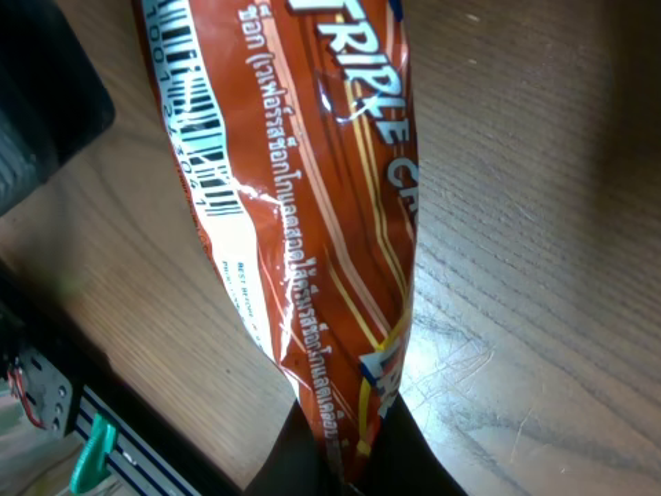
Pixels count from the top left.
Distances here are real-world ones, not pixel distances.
Operator: How long would a straight line from point (463, 353) to point (598, 62) be? Roughly is fine.
Robot: 0.14 m
Operator: Depth to point (79, 299), please. Roughly is fine.
Robot: 0.37 m
Operator: Give me the depth of point (215, 389). Roughly is fine.
Robot: 0.31 m
